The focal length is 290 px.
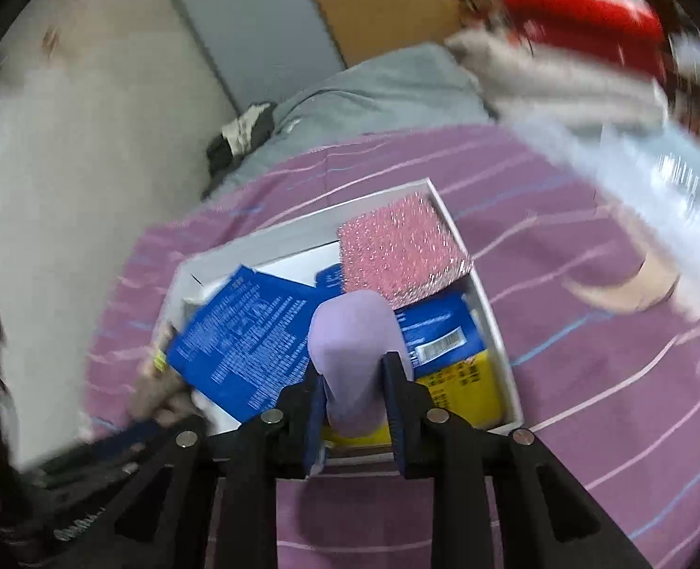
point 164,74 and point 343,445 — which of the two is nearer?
point 343,445

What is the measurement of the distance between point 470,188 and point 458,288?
10.7cm

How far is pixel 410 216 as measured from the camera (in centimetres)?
20.2

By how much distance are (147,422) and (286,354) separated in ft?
0.42

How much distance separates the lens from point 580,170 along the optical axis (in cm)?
20.8

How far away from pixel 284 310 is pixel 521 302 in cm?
15.1

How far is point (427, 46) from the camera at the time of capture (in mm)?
557

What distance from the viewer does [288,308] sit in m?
0.18

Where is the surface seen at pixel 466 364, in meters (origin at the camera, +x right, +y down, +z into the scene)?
(0.061, 0.042, 0.139)

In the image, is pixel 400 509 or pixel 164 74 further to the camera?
pixel 164 74

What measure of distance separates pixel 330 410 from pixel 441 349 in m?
0.07

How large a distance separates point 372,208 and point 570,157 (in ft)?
0.77

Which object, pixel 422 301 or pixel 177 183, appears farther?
pixel 177 183

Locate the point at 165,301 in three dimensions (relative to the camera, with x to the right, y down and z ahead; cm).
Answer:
(-20.6, 1.8, 27.4)

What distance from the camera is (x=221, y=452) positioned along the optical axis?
6.4cm

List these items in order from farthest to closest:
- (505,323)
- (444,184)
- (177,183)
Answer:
1. (177,183)
2. (444,184)
3. (505,323)

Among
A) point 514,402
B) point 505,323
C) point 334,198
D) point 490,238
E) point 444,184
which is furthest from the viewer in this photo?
point 334,198

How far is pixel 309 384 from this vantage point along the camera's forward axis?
9.5 cm

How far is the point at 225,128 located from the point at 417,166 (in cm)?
73.7

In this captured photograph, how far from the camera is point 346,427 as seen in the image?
11.4 cm

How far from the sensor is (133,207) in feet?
1.56

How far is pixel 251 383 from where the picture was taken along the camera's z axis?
14.5cm

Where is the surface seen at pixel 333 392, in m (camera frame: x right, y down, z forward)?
(-0.006, 0.043, 0.109)
